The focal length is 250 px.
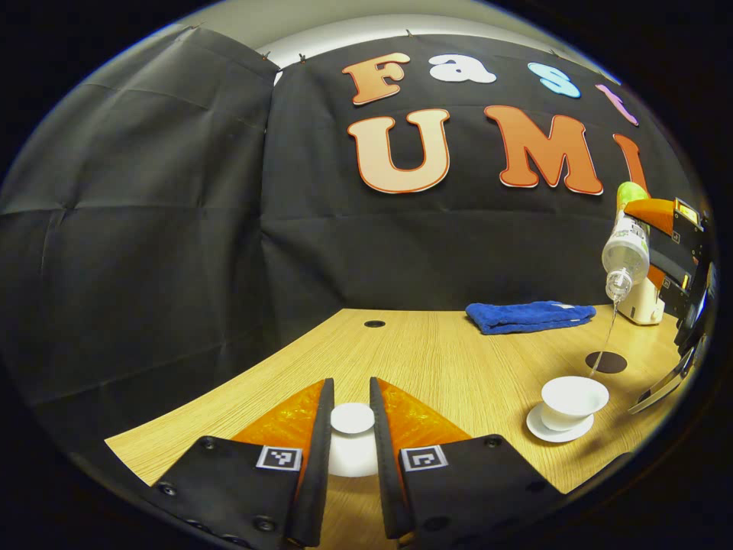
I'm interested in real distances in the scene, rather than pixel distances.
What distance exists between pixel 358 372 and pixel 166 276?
0.469m

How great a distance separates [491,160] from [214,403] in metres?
0.871

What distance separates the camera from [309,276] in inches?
31.31

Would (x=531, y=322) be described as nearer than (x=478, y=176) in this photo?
Yes

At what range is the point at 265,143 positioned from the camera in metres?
0.715

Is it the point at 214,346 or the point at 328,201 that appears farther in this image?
the point at 328,201

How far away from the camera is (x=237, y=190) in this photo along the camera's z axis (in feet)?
2.006

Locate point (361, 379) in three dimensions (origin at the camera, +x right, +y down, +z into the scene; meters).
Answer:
(-0.005, 0.187, 0.353)

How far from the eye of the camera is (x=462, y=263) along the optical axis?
672mm

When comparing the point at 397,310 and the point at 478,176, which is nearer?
the point at 478,176

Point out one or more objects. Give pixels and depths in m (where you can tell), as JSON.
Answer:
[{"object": "light wood-grain table", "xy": [440, 360], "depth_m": 0.415}, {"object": "teacup", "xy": [573, 399]}, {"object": "folded blue cloth towel", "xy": [526, 316], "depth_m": 0.512}, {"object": "lid", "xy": [352, 439], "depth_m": 0.087}]

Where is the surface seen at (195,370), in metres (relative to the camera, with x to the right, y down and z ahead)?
(-0.419, 0.268, 0.450)

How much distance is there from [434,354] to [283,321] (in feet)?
1.810

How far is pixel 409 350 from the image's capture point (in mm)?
468

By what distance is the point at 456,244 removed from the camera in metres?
0.666

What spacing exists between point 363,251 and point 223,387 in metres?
0.589

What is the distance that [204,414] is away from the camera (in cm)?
20.7

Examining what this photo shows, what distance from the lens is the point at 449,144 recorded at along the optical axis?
23.81 inches
